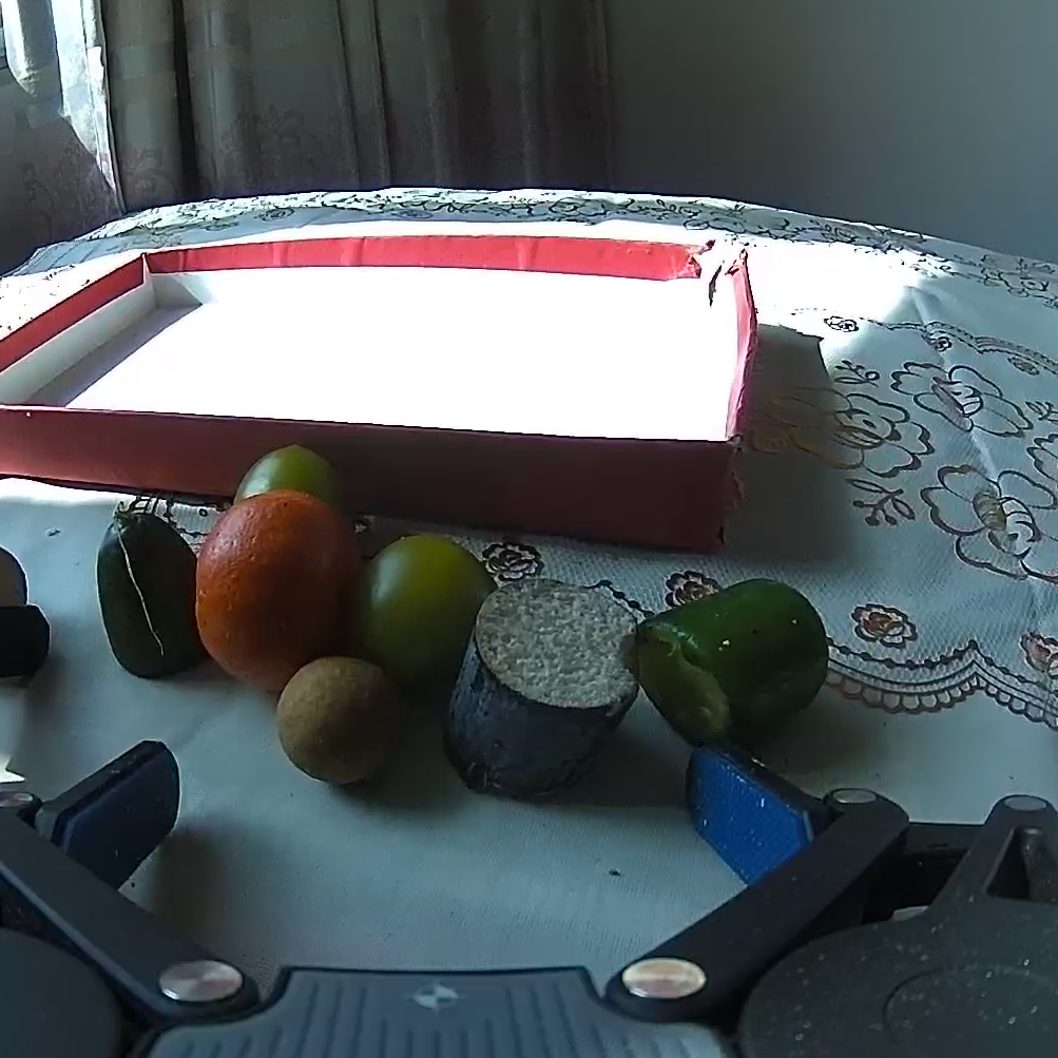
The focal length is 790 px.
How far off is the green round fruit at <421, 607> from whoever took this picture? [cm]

16.8

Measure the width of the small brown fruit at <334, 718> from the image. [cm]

2.5

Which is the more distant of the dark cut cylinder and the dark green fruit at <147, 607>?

dark green fruit

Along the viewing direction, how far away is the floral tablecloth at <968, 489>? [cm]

22.7

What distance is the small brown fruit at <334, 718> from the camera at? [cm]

15.3

